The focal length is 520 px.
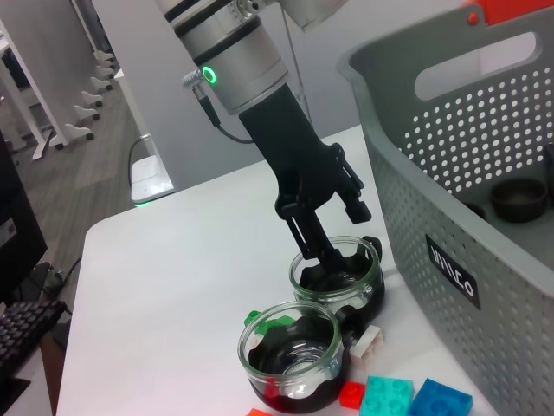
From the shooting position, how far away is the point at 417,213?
32.6 centimetres

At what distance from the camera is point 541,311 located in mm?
223

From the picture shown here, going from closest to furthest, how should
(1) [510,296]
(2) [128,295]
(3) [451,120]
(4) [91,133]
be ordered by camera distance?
1. (1) [510,296]
2. (3) [451,120]
3. (2) [128,295]
4. (4) [91,133]

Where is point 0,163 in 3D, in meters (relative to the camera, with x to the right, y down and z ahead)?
(-0.444, -0.074, 0.833)

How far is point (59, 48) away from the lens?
12.109 feet

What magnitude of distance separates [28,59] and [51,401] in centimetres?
288.4

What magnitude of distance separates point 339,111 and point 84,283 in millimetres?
515

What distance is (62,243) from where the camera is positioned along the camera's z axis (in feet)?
7.229

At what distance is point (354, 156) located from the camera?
2.189 ft

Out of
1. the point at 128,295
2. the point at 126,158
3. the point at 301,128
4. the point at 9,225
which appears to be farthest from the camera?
the point at 126,158

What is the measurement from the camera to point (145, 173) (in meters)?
2.004

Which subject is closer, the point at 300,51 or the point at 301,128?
the point at 301,128

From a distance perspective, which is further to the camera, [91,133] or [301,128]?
[91,133]

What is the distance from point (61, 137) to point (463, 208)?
3275mm

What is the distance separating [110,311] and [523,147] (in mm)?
430

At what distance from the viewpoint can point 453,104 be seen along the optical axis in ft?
1.475

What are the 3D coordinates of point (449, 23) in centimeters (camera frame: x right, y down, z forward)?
(13.2, -14.7, 41.9)

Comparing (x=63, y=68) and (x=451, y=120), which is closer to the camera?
(x=451, y=120)

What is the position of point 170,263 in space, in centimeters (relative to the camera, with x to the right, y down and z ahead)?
(-12.5, 5.9, 58.2)

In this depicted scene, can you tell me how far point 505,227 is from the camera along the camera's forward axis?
0.473m

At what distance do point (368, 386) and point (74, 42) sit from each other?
14.063 feet

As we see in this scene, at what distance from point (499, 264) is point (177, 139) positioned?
2.479 feet

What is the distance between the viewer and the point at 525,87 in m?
0.456
